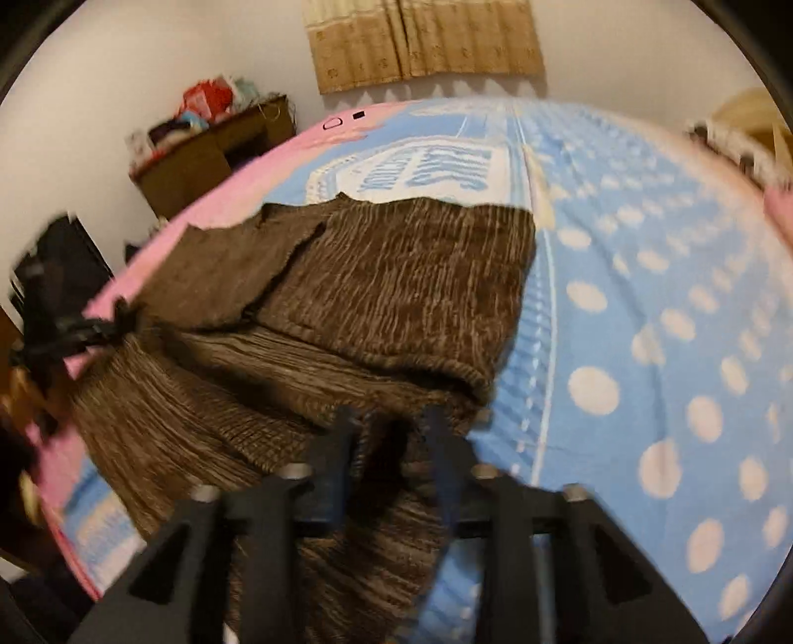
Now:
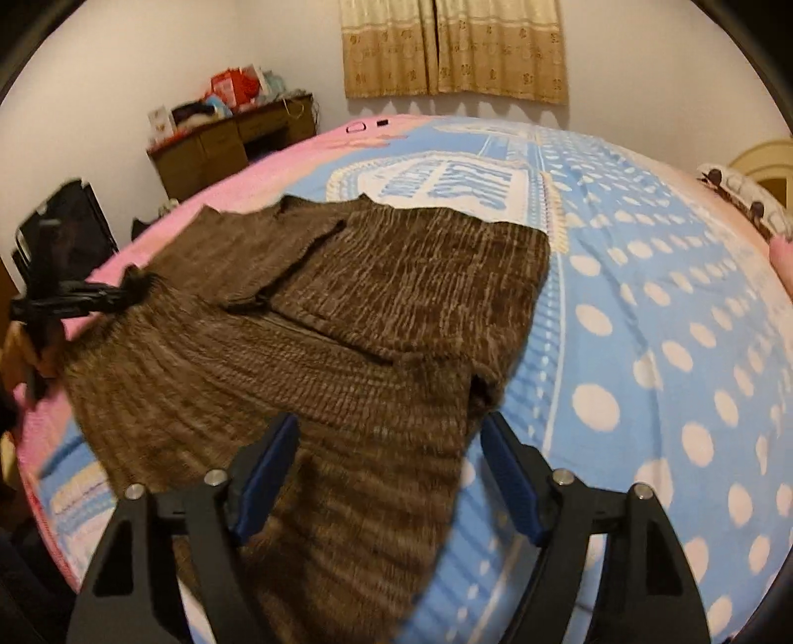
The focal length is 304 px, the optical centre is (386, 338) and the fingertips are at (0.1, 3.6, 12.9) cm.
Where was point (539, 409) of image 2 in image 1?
[532, 399]
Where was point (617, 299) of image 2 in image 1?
[610, 272]
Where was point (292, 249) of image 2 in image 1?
[274, 260]
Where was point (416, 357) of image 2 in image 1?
[400, 360]
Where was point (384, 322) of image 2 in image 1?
[368, 325]
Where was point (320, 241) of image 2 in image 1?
[301, 248]
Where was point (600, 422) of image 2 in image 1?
[600, 407]
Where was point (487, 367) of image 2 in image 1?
[471, 367]
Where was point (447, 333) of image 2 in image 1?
[431, 331]
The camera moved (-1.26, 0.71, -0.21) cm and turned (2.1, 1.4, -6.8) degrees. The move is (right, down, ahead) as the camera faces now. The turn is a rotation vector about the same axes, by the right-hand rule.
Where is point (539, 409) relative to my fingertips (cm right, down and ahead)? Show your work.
Same point in image 1: (532, 399)
Lens distortion: too large to triangulate
Depth by eye ≈ 13.4 cm
Right of the camera ≈ 7.6 cm
Down from the camera ≈ 3.5 cm
Offset = (right, down, depth) - fingertips = (7.6, 3.5, 13.4) - (0.1, 3.6, 12.9) = (7.5, -0.1, 0.5) cm
Would the fingertips close on that exact spot? no
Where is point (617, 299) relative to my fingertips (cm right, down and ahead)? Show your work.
Same point in image 1: (610, 272)
Lens distortion: too large to triangulate
Depth by eye ≈ 17.9 cm
Right of the camera ≈ 17.5 cm
Down from the camera ≈ -3.0 cm
Offset = (right, down, depth) - fingertips = (17.5, -3.0, 17.9) - (0.1, 3.6, 12.9) = (17.4, -6.6, 5.0) cm
Would the fingertips close on that exact spot? no
